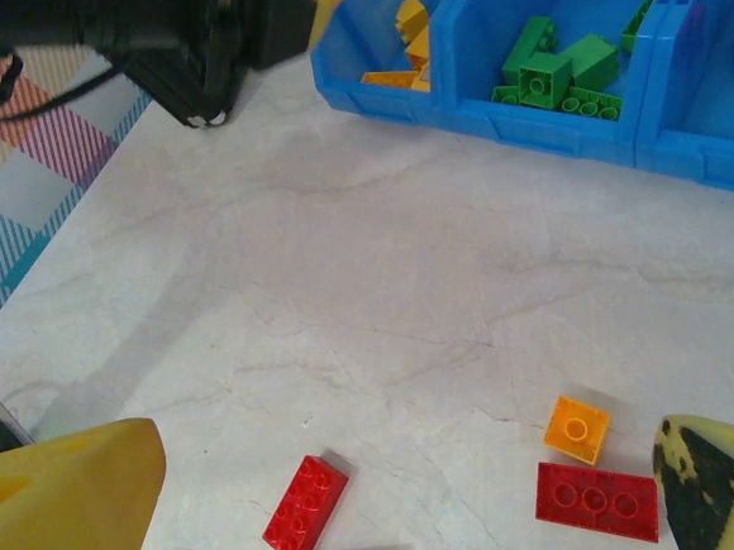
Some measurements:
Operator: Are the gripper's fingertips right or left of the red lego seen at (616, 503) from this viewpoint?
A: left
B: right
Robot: A
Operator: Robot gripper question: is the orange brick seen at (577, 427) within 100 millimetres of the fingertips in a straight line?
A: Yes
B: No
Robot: B
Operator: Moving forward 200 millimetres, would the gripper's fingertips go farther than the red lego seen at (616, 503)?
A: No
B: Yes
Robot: B
